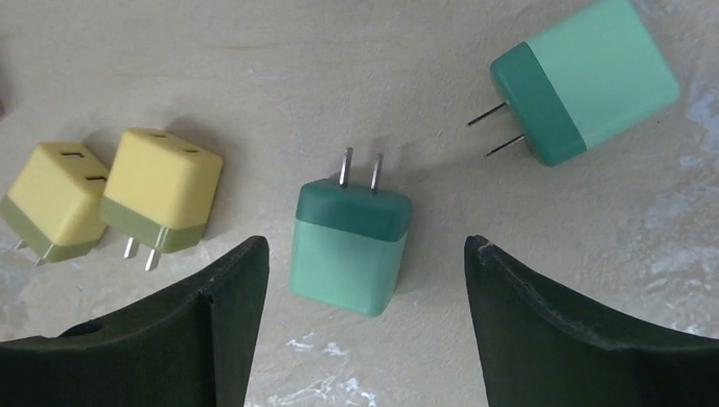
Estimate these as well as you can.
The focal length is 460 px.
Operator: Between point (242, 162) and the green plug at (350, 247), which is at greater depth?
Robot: Point (242, 162)
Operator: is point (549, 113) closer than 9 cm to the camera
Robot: No
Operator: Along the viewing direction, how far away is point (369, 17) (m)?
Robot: 0.183 m
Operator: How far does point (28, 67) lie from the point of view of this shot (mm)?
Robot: 238 mm
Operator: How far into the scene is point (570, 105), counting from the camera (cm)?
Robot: 14.1 cm
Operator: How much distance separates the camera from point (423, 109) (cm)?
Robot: 18.2 cm
